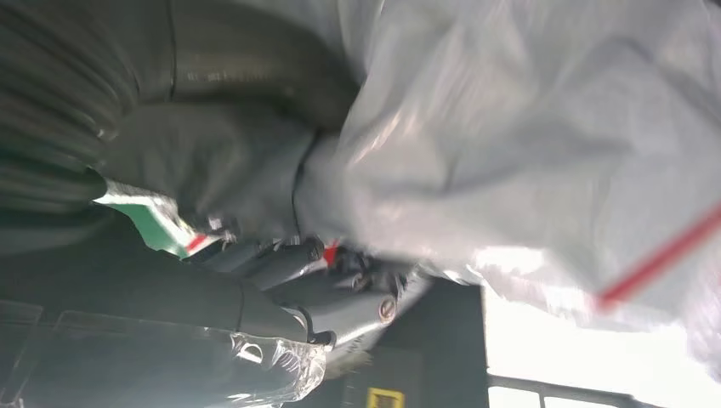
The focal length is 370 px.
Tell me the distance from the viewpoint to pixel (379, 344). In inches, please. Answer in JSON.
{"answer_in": 10.5}
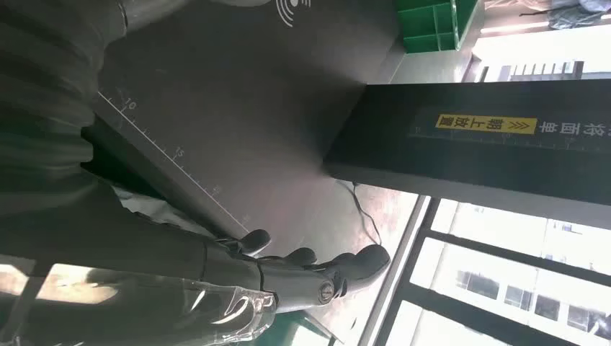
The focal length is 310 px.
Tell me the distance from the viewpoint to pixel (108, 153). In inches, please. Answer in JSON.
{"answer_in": 8.8}
